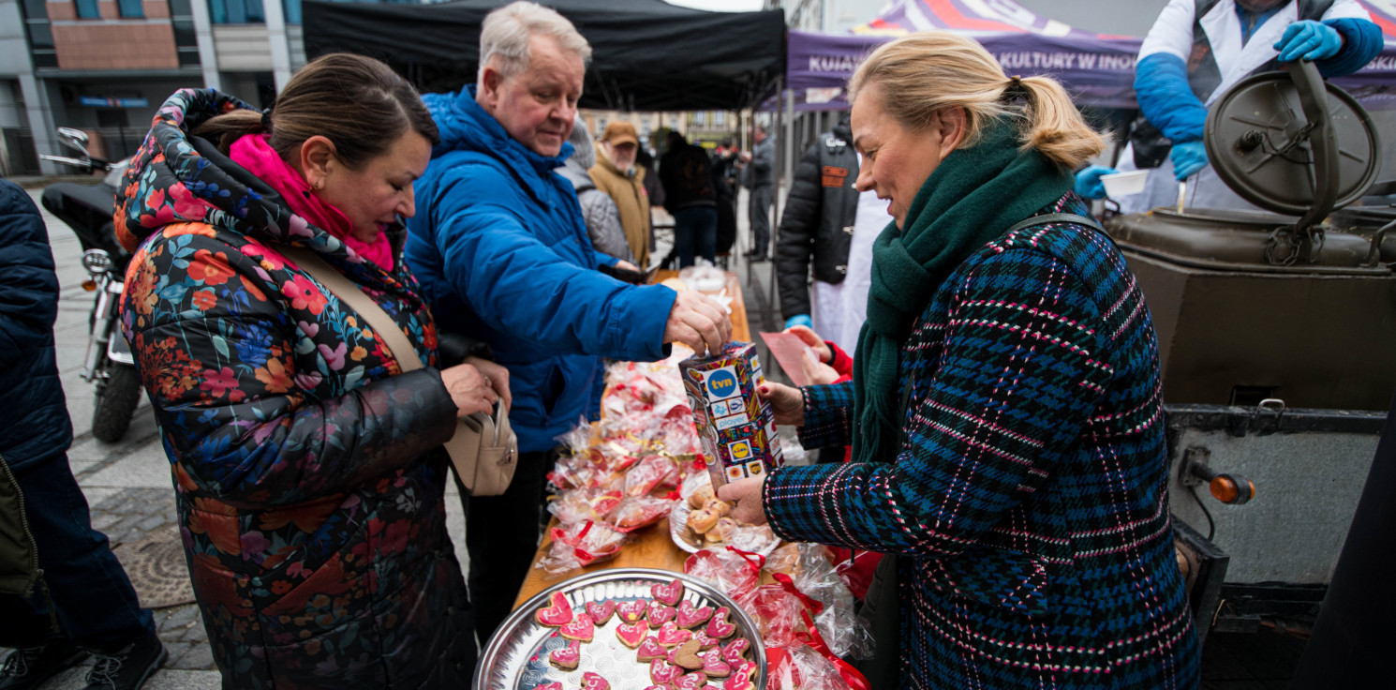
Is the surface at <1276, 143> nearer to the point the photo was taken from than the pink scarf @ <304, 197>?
no

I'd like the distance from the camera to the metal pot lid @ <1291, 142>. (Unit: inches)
59.0 inches

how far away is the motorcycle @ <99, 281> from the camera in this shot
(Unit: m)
3.202 meters

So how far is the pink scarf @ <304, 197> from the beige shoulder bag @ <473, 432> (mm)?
394 millimeters

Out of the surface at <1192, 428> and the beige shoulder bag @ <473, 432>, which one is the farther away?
the surface at <1192, 428>

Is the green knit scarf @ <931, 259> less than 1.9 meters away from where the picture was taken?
yes

